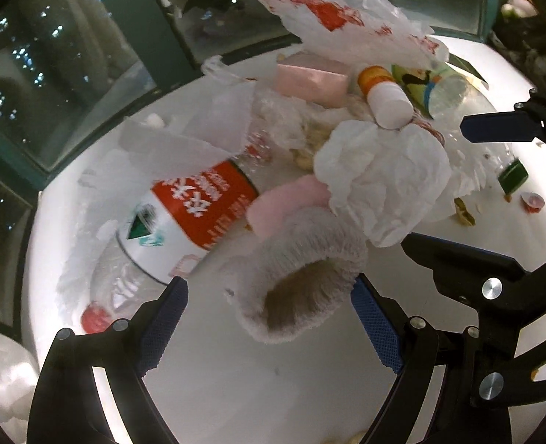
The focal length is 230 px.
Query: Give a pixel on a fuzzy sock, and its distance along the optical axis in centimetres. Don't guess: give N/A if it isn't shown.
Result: (x=296, y=283), 10.9 cm
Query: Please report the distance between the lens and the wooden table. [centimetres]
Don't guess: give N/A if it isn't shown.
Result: N/A
